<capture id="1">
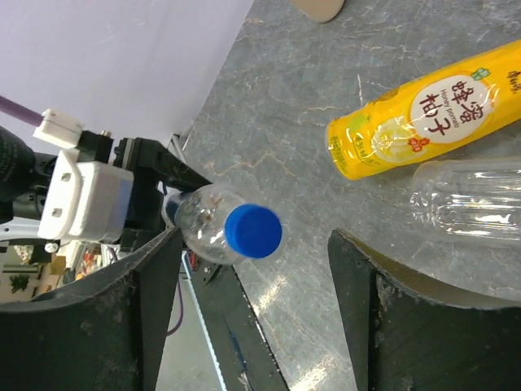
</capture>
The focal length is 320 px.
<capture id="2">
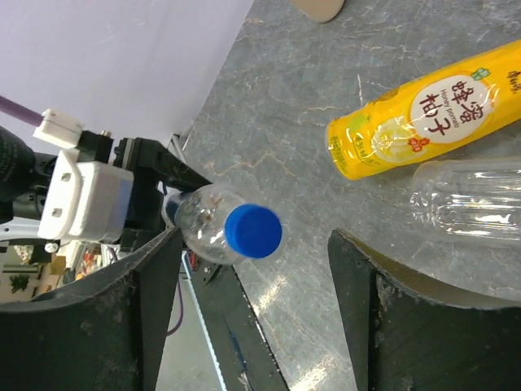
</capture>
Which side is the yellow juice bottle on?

Right

